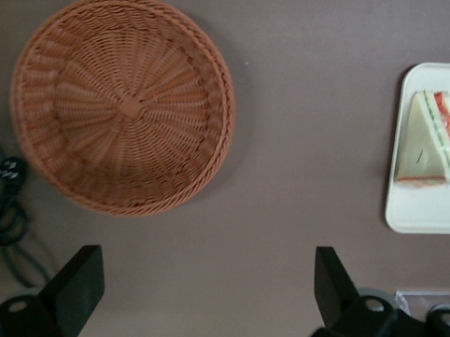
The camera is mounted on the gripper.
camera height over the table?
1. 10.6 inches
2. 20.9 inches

2. 20.9 inches

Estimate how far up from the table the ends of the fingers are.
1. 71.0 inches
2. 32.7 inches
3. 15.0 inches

3. 15.0 inches

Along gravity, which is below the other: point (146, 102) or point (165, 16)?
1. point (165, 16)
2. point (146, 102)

2. point (146, 102)

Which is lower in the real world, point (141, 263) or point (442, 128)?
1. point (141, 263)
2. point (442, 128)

1. point (141, 263)

